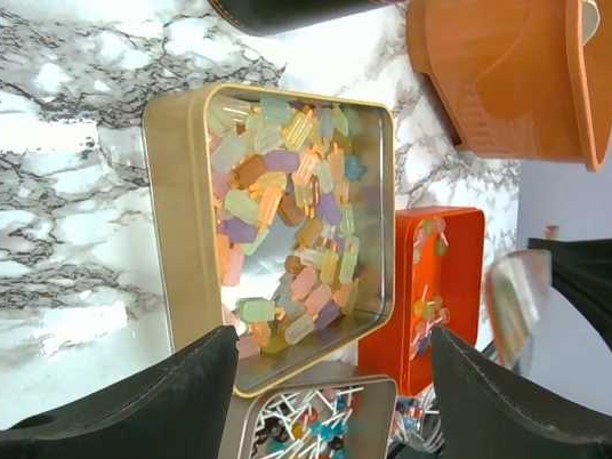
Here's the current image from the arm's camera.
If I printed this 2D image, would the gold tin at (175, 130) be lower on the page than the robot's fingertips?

No.

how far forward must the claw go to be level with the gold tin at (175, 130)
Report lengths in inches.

Approximately 5.2 inches.

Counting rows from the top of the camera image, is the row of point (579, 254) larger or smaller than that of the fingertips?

Smaller.

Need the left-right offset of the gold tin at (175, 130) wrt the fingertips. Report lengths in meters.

0.088 meters to the left.

